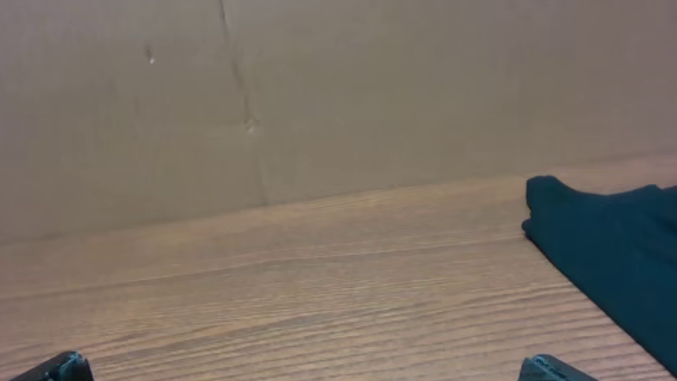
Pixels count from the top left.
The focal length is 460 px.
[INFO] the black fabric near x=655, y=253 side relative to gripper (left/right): Right.
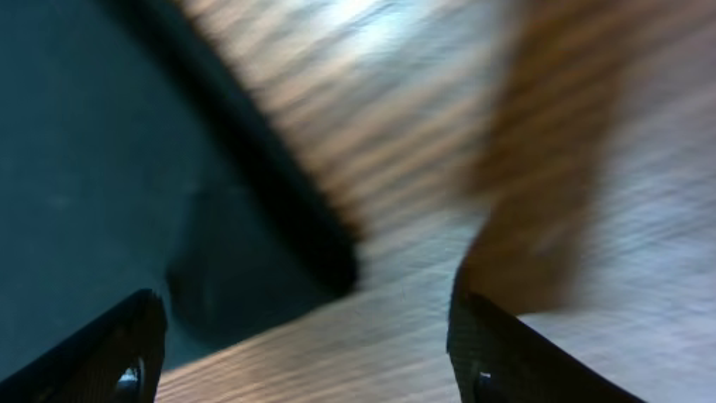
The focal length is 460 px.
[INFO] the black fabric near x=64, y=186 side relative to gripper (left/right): Left.
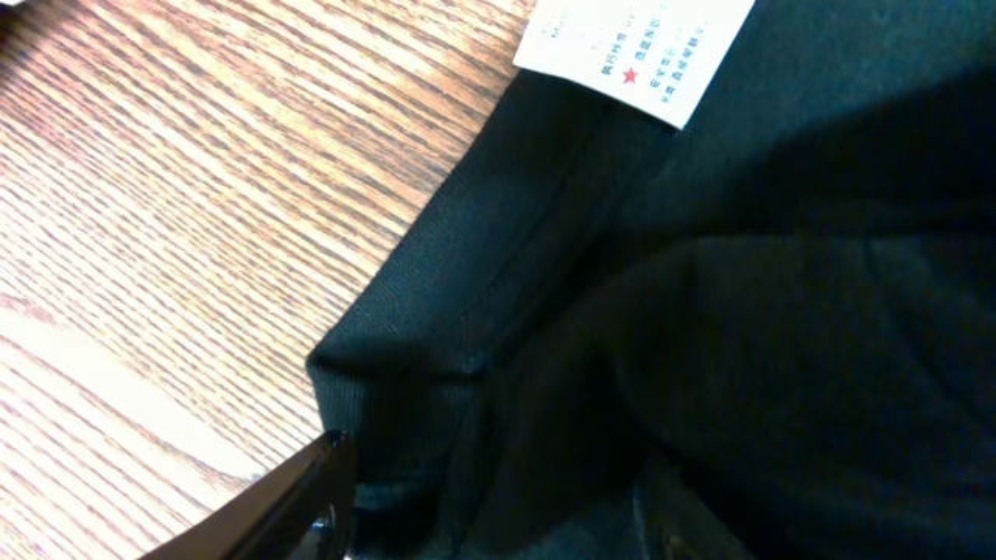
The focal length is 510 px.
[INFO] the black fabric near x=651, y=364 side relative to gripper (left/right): Right.
